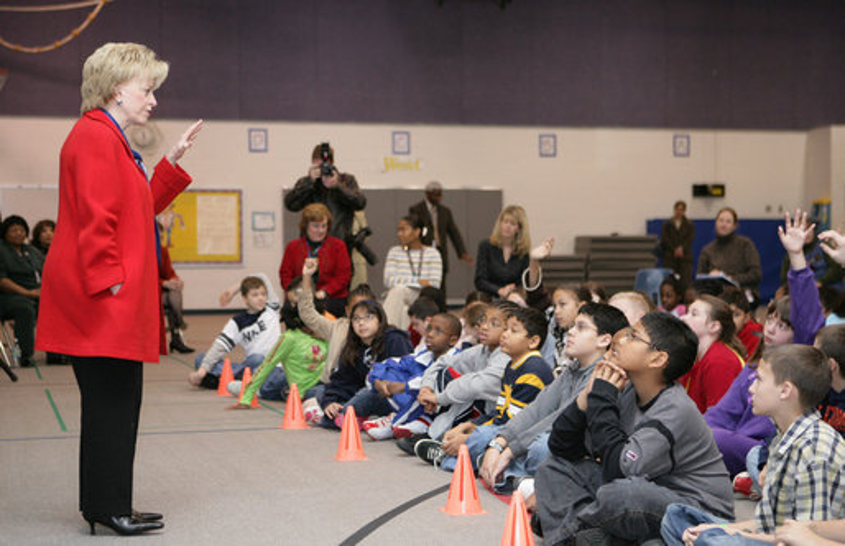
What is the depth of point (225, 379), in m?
7.824
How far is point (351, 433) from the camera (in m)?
5.160
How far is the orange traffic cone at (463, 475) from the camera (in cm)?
396.7
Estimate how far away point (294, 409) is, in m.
6.172
